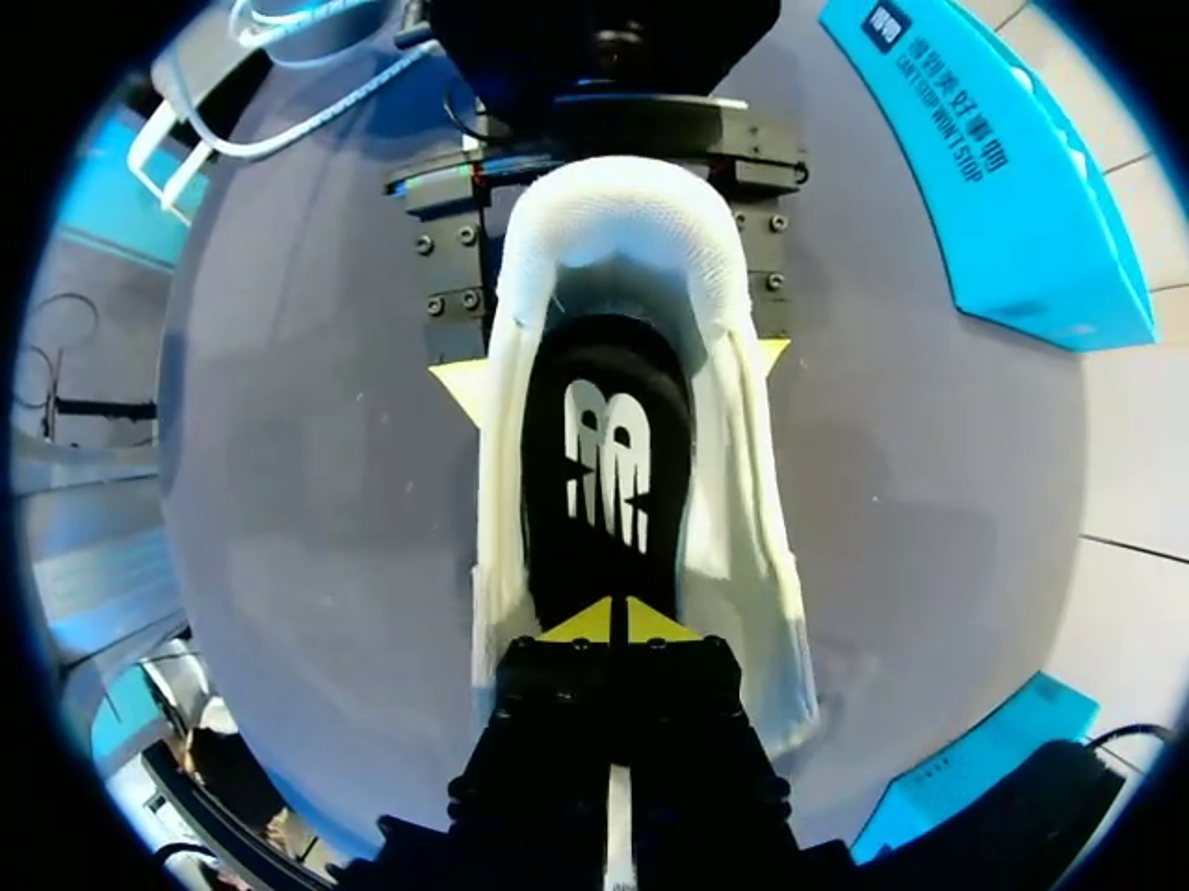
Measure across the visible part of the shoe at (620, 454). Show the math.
Physical span ≈ 6.6 cm
Edges: (479, 451), (772, 458)
Apparent span = √((772 - 479)² + (458 - 451)²) = 293 px
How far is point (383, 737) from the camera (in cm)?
17.4
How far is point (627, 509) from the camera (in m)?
0.110
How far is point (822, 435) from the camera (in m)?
0.177
